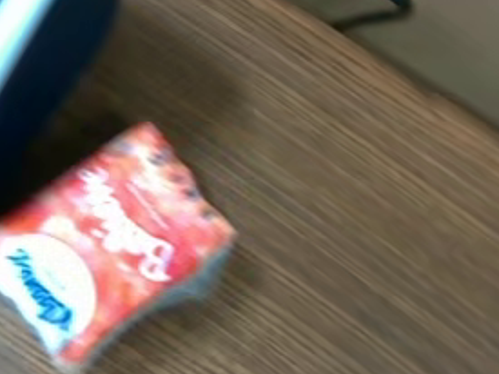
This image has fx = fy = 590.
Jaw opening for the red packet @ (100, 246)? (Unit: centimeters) 6.4
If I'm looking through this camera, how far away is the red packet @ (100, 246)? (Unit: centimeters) 17.7
